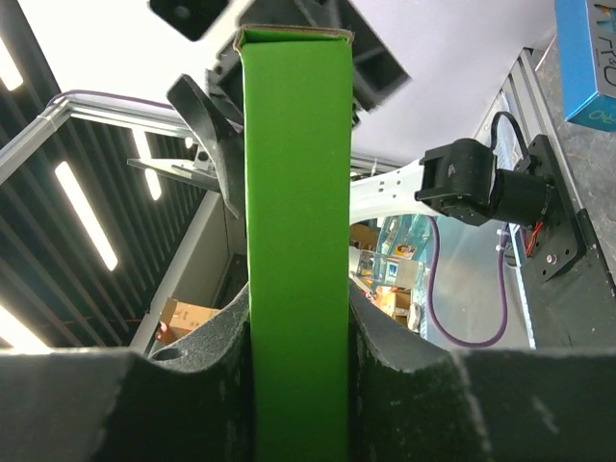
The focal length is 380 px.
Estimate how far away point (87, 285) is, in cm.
324.3
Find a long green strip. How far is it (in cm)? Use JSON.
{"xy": [298, 72], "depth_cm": 8.0}
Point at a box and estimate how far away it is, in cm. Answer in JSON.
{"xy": [587, 23], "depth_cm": 36.9}
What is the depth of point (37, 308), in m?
2.738
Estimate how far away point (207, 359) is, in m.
0.070
